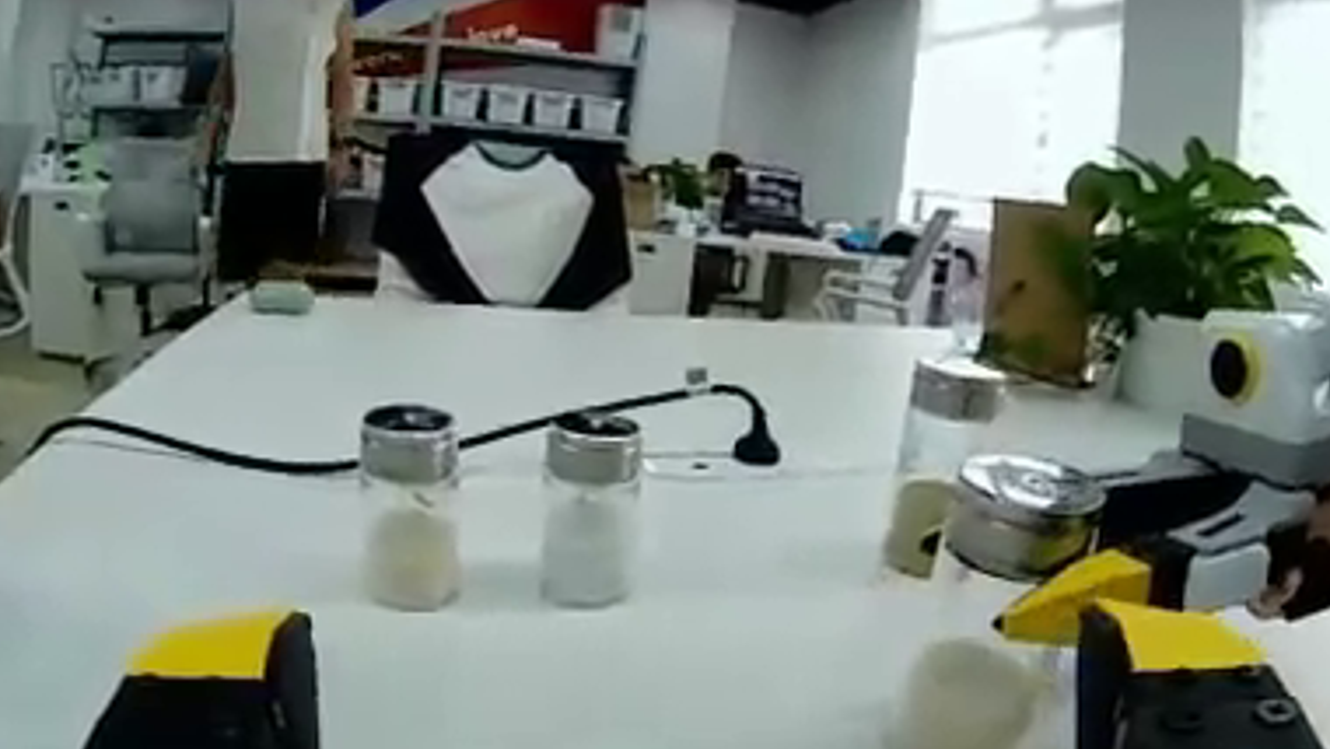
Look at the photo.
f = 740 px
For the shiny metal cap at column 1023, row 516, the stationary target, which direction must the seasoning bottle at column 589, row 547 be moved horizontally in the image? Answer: right
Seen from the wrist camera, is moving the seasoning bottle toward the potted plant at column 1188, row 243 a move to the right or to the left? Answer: right
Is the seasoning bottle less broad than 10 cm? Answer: yep
